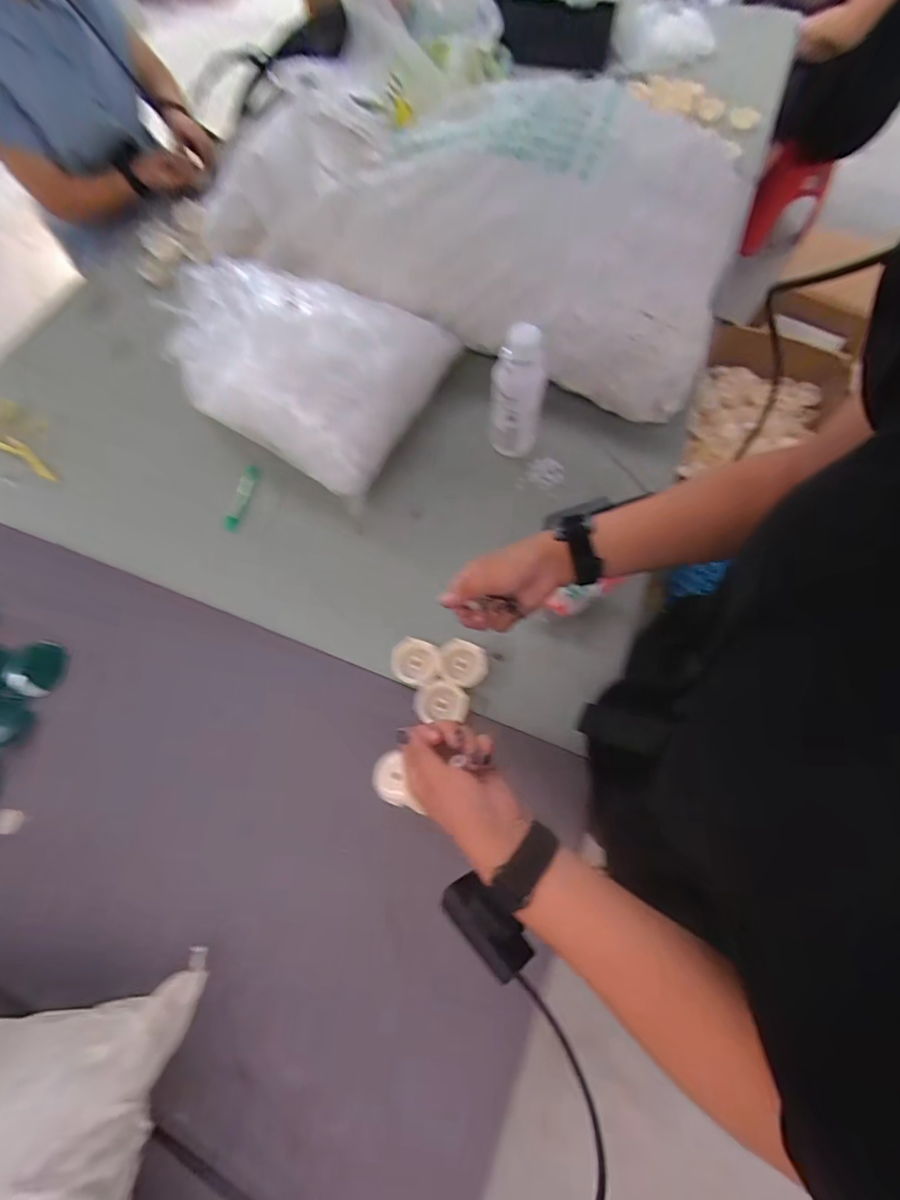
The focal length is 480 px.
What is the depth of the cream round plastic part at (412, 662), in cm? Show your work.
Endpoints: (413, 637), (413, 689)
Real size ~ 6.8 cm
Apparent size = 689 - 637 = 52 px
Depth = focal length * real size / apparent size = 480 * 6.8 / 52 = 62.8 cm
